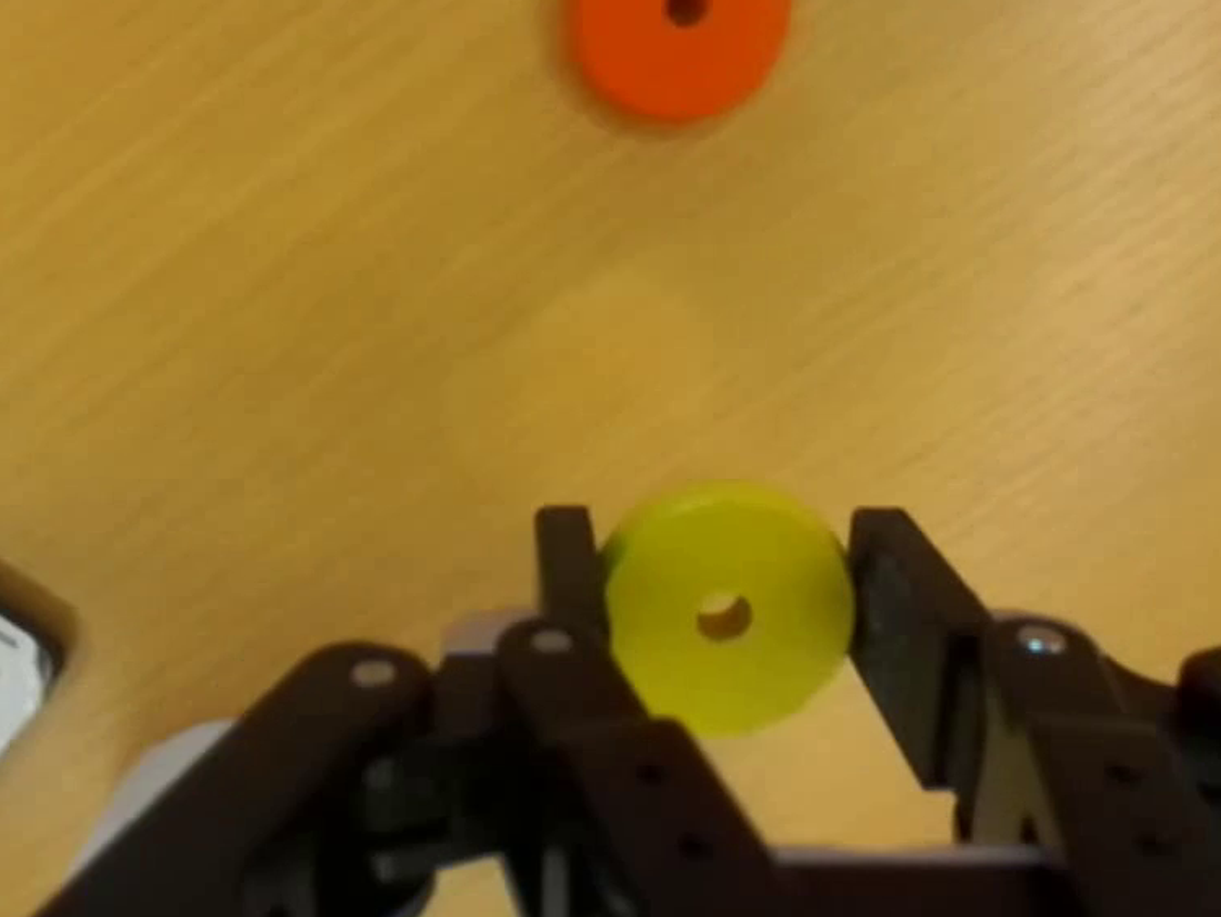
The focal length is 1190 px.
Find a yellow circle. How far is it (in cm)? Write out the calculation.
Pixel: (725, 557)
Edges: (713, 486), (748, 730)
Size in pixels = √((748 − 713)² + (730 − 486)²) = 246 px
True size ≈ 3.5 cm
Depth = focal length × true size / size in pixels = 1190 × 3.5 / 246 = 16.9 cm
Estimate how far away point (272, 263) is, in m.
0.210
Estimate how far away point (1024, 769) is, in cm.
10.2
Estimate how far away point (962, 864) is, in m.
0.096
